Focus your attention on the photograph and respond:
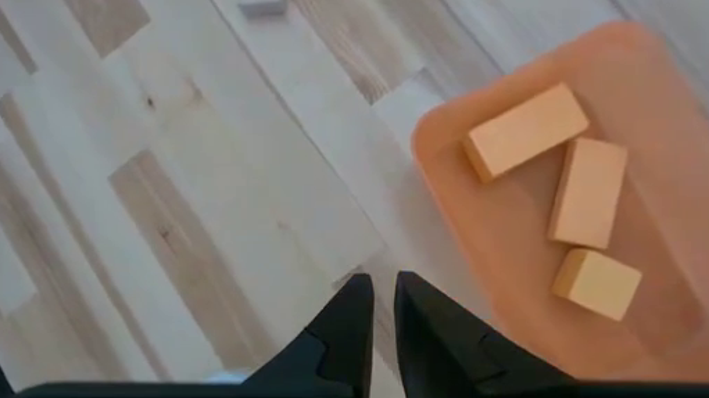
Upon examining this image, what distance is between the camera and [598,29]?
0.948 feet

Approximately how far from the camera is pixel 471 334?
0.234 feet

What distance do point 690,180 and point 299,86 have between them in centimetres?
25.0

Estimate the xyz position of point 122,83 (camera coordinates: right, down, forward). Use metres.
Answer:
(-0.166, -0.082, 0.318)

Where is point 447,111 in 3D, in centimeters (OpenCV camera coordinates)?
(5.9, -5.6, 29.3)

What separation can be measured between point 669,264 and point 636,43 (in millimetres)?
137

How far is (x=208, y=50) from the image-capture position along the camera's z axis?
31.4 cm

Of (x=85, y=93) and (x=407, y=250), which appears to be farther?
(x=85, y=93)

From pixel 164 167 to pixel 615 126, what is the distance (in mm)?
295

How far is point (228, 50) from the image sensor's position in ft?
1.026

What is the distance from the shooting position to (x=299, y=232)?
0.966 feet

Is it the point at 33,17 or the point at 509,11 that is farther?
the point at 33,17

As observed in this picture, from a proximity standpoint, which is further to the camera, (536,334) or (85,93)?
(85,93)

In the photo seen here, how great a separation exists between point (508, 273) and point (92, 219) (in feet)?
0.934

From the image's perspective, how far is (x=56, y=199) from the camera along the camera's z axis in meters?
0.315

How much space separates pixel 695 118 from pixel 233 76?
29.4 cm

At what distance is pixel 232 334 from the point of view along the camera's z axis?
29.2 cm

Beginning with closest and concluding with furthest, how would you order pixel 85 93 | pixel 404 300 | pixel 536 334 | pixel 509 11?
pixel 404 300 → pixel 536 334 → pixel 509 11 → pixel 85 93

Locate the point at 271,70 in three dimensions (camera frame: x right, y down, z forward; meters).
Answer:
(-0.057, -0.088, 0.308)

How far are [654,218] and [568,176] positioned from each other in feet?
0.198

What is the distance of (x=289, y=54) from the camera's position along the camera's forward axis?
1.010ft

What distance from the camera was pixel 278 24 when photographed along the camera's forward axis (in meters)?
0.311

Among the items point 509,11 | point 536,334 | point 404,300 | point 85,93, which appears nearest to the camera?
point 404,300
